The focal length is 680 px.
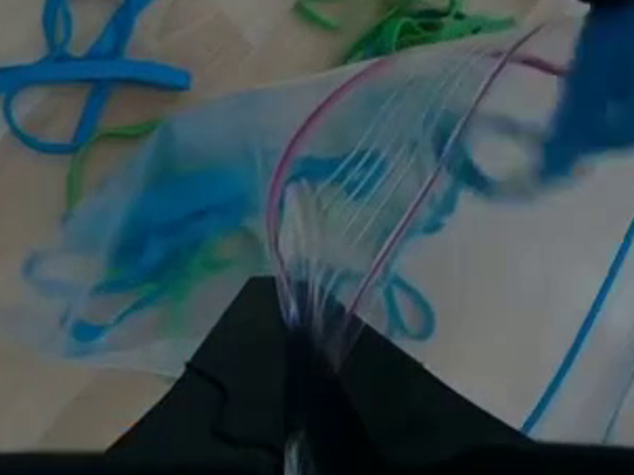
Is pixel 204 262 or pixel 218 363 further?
pixel 204 262

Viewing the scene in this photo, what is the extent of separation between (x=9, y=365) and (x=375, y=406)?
20.6 centimetres

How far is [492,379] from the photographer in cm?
34.4

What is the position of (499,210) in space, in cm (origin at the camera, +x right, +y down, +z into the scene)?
(8.5, -1.4, 34.3)

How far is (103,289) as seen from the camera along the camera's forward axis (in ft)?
0.817

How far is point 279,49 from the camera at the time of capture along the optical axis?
0.923 feet

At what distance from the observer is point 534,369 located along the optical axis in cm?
35.7

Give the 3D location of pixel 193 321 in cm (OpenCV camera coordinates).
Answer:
(-4.9, 3.3, 26.8)

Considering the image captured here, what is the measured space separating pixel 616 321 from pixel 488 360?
8.6 cm

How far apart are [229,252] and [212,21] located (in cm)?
9.3

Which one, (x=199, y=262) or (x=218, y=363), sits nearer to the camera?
(x=218, y=363)

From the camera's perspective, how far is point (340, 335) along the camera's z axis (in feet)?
0.268

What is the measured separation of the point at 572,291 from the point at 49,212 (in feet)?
0.857

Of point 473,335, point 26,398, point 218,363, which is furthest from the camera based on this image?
point 473,335

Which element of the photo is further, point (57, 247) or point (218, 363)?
point (57, 247)

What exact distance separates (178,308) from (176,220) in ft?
0.117

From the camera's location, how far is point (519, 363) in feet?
1.157

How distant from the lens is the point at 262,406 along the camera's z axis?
0.066m

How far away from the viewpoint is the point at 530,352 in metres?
0.355

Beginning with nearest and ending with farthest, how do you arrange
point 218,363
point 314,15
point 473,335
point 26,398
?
point 218,363
point 26,398
point 314,15
point 473,335

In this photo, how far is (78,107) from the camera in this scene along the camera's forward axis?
0.791ft

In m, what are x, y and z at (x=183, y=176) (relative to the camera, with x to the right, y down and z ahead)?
(-0.051, -0.023, 0.255)

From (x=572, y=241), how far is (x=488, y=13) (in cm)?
12.2
